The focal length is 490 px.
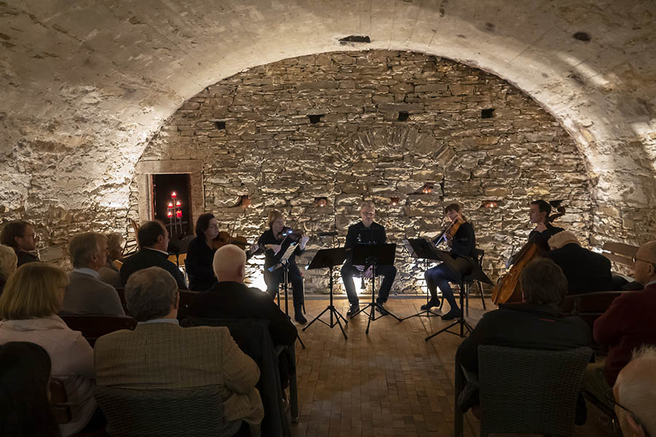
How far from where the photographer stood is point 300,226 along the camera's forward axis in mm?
7258

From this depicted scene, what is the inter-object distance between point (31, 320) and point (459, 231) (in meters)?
4.68

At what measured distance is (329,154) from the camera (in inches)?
282

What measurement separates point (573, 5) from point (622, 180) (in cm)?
311

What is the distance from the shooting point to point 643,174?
5.65m

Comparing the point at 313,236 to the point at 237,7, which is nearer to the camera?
the point at 237,7

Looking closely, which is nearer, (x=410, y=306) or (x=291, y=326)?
(x=291, y=326)

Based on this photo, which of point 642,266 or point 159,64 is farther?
point 159,64

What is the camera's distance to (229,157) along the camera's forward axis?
23.8 ft

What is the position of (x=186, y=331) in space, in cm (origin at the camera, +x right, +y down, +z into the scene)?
(-59, 47, 202)

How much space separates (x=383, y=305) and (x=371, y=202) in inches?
60.1

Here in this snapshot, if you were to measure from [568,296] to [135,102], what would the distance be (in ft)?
17.4

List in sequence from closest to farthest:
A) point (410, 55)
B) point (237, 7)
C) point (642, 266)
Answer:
point (642, 266) → point (237, 7) → point (410, 55)

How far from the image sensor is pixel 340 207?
7199mm

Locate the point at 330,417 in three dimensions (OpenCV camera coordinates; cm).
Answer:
(2, 142, 347)

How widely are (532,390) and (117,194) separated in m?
6.27

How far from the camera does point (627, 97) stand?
504cm

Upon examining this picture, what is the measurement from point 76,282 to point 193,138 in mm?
4362

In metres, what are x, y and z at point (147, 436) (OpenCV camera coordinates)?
(-0.75, 0.90, 2.02)

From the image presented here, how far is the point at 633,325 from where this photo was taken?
8.38ft

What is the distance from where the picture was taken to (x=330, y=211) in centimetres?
721

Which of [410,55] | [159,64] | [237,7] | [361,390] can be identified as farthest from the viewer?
[410,55]

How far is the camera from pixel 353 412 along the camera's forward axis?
3.52 meters
